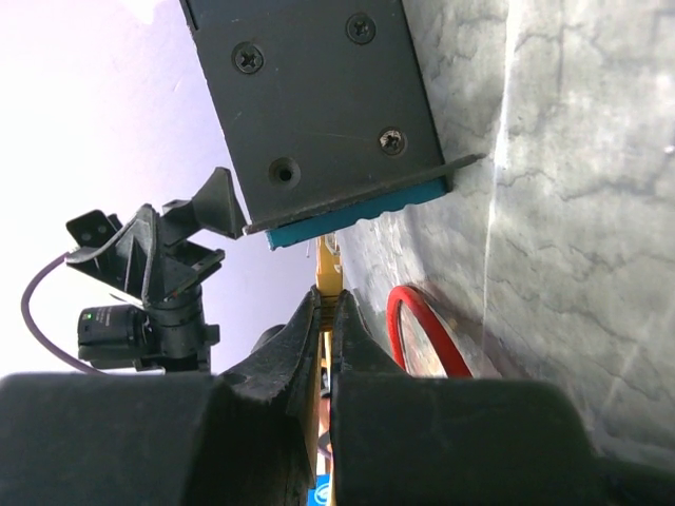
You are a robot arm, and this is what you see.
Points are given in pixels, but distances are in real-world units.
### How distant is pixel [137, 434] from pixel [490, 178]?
roughly 6.4 centimetres

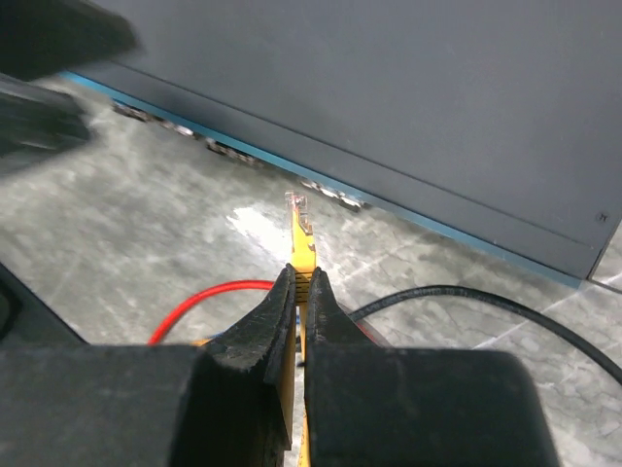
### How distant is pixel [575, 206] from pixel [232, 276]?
roughly 20.8 centimetres

